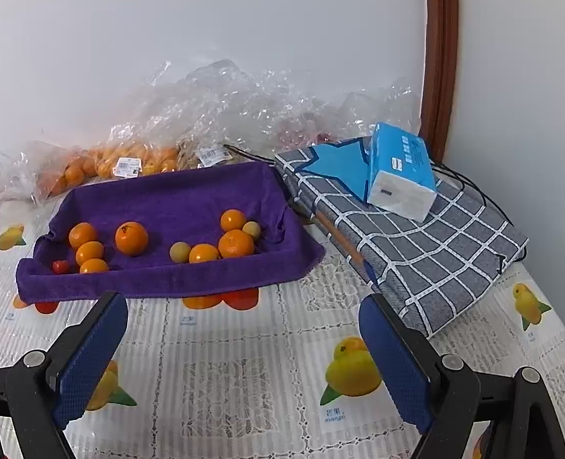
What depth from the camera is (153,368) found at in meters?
0.256

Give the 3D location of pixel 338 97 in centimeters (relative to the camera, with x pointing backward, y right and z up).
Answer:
(-59.0, 11.9, 26.5)

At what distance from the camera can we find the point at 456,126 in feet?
1.924

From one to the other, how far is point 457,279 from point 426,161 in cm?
18.0

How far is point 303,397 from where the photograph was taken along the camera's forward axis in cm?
24.1

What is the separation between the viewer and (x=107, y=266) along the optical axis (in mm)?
327

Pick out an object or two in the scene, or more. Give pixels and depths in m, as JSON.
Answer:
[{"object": "blue tissue pack", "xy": [403, 169], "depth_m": 0.377}, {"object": "purple towel-lined tray", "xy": [156, 281], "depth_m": 0.309}, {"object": "folded checked cloth", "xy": [416, 240], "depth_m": 0.366}, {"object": "small red fruit", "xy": [60, 266], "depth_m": 0.315}]

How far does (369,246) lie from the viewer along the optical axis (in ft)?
1.058

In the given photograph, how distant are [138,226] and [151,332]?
13.9cm

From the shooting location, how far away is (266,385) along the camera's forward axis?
25.0 cm

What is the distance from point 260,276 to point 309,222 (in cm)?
12.8

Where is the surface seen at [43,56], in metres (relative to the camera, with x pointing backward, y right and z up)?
(-0.416, -0.468, 0.345)

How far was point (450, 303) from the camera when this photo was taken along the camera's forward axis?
0.280m

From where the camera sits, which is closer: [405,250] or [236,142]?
[405,250]

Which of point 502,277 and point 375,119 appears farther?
point 375,119

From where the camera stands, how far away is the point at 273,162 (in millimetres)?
487

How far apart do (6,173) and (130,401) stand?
419mm

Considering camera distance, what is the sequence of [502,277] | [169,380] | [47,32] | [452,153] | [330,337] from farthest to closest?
[452,153]
[47,32]
[502,277]
[330,337]
[169,380]
